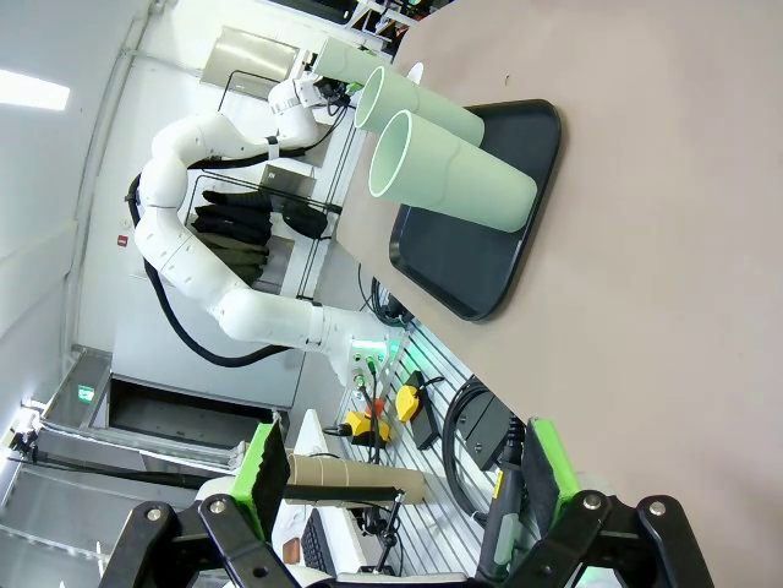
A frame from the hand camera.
width of the cup at [425, 168] in scene: 7.2 cm
distance from camera to the black tray: 54.7 cm
distance between the black tray at [463, 262] and the cup at [425, 168]: 19.4 cm
